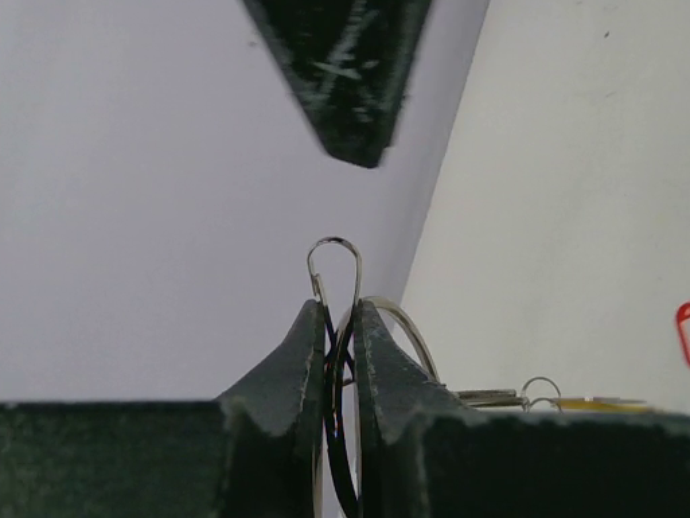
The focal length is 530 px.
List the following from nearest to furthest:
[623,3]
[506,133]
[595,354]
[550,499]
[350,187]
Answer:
[550,499] → [595,354] → [623,3] → [506,133] → [350,187]

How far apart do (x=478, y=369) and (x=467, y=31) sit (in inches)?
19.91

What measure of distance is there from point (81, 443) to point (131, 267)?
2.192 feet

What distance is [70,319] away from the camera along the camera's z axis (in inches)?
25.00

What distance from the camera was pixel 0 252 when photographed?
605 mm

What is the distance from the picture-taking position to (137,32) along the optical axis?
24.98 inches

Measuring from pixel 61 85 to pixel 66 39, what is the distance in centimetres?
5.4

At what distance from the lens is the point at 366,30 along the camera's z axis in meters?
0.094

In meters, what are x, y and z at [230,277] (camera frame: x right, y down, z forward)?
(-0.150, 0.024, 0.695)

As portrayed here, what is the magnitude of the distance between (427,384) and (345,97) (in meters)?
0.055

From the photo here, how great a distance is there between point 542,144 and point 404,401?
547mm

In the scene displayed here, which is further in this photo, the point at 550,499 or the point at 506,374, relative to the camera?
the point at 506,374

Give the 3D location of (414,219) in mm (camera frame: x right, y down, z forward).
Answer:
(102, -57, 772)

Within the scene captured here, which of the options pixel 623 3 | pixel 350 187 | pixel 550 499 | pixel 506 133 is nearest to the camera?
pixel 550 499

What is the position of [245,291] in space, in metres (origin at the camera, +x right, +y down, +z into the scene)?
(-0.132, 0.043, 0.703)

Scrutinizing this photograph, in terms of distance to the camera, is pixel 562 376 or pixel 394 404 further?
pixel 562 376

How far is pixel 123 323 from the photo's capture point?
655 millimetres

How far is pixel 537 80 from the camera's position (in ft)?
1.985

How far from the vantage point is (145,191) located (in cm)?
65.2

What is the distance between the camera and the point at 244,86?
68.2cm

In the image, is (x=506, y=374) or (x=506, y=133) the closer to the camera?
(x=506, y=374)

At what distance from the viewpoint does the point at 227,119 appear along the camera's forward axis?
67.8 centimetres
